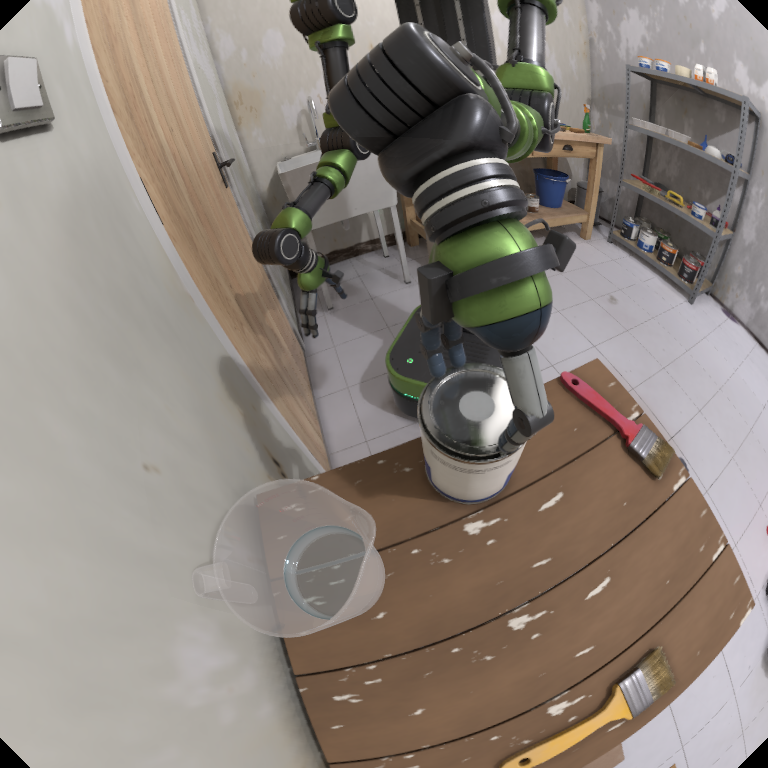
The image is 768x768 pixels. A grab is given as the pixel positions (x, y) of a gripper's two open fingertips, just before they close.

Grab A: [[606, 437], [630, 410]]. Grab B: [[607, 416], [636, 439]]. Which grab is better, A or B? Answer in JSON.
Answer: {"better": "A", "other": "too_narrow"}

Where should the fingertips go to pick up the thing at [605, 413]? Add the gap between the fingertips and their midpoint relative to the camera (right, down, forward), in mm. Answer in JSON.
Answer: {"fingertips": [[615, 441], [627, 415]], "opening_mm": 53, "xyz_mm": [321, 60, 337]}

